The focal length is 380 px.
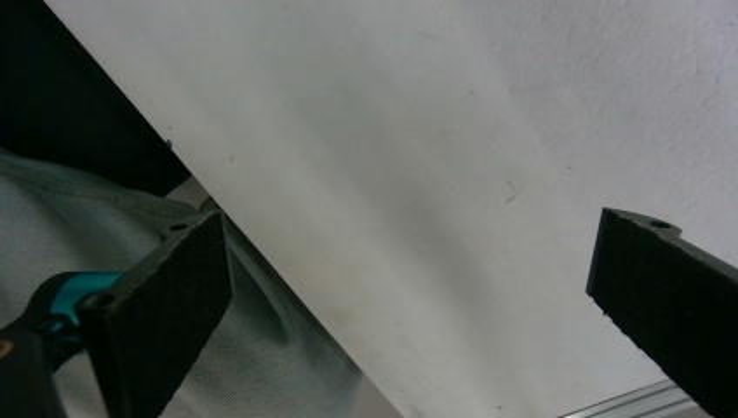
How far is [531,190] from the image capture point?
0.115m

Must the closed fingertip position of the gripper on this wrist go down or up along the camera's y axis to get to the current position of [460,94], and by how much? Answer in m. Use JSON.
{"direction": "up", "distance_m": 0.039}

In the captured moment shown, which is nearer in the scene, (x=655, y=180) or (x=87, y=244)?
(x=655, y=180)

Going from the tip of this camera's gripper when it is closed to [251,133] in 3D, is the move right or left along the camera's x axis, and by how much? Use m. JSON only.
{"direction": "left", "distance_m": 0.046}

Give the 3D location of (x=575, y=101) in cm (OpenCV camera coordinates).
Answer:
(5.8, -3.0, 10.5)

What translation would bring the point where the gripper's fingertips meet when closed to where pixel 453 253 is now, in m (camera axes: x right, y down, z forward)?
(0.019, 0.008, 0.012)

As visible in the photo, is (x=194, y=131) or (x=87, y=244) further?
(x=87, y=244)

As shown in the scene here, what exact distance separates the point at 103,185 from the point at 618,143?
21.1cm

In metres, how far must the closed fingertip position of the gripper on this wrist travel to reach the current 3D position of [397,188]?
0.015

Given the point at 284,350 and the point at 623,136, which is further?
the point at 284,350

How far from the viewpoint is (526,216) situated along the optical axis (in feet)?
0.386

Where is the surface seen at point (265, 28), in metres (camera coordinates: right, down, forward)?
(-0.030, -0.053, 0.111)

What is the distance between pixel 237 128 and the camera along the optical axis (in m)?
0.121

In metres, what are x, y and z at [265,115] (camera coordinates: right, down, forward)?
(-0.032, -0.029, 0.118)

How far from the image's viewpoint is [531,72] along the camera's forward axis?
0.105 metres

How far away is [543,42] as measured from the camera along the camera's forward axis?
0.335 feet

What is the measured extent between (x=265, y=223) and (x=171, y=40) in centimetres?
6.4

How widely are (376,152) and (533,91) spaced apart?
0.048 meters

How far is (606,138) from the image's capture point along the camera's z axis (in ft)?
0.352

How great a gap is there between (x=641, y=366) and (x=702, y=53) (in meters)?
0.100

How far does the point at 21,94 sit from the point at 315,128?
16.8 cm

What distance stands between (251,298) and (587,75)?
0.479 ft

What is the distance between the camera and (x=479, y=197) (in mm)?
118

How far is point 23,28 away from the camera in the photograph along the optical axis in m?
0.172

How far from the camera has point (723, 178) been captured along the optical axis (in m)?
0.107
